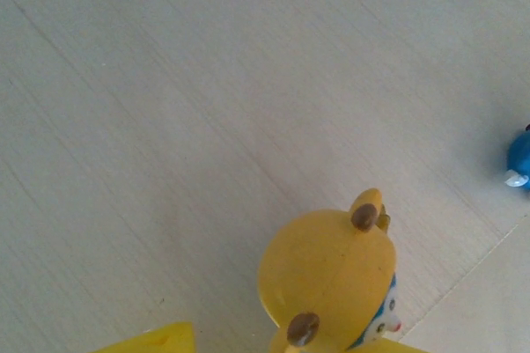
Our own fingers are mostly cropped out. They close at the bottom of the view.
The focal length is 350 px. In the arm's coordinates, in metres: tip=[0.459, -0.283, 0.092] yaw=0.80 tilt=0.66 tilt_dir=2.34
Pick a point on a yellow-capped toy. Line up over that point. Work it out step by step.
Yellow-capped toy: pixel (329, 278)
Going straight down, the gripper lands at: (254, 337)
Error right in the image ≈ 0.013 m
Error up in the image ≈ 0.015 m
Image right, in the arm's axes = (cos(yaw), sin(yaw)) = (cos(0.80), sin(0.80)) = (0.697, 0.717)
Image up, in the arm's axes = (-sin(yaw), cos(yaw)) = (-0.717, 0.697)
Move = error right × image right + error up × image up = 0.013 × (0.697, 0.717) + 0.015 × (-0.717, 0.697) = (-0.002, 0.020) m
Goal = tip + move = (0.459, -0.283) + (-0.002, 0.020) = (0.457, -0.263) m
Length of the move = √((-0.002)² + 0.020²) = 0.02010 m
Already lined up (within 0.02 m)? 0.02010 ≥ 0.02, so no
